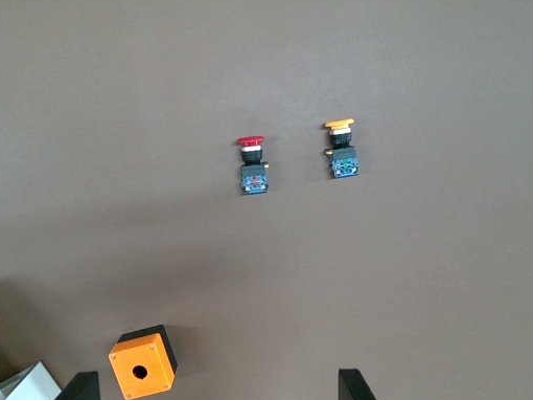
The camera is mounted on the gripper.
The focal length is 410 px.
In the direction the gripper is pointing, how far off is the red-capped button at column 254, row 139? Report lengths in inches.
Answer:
16.0 in
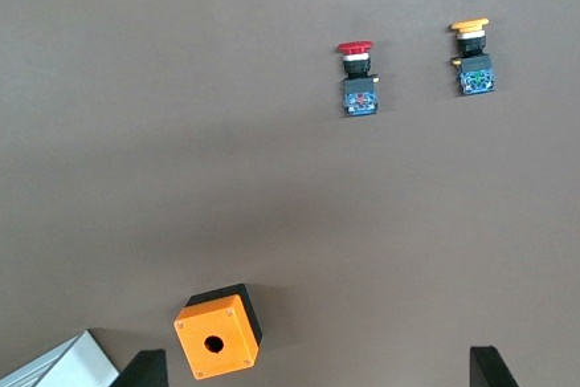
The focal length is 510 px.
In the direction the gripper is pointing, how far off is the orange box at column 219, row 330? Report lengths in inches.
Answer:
15.5 in
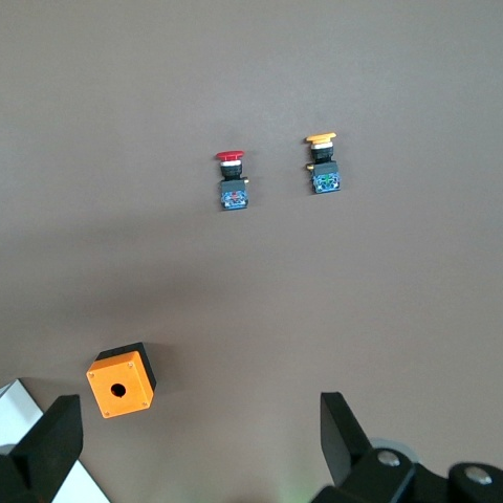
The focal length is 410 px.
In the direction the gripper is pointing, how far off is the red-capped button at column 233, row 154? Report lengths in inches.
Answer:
15.4 in
